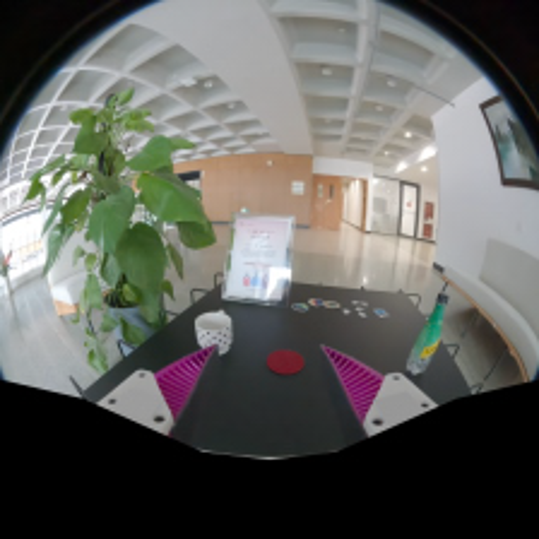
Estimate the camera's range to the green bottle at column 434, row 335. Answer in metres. 0.338 metres
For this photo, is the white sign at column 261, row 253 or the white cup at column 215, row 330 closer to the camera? the white cup
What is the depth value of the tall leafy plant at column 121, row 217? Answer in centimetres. 39.9 centimetres
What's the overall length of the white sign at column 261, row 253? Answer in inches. 12.3 inches
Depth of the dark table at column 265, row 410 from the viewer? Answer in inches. 12.7 inches
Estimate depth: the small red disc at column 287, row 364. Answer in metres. 0.451 metres
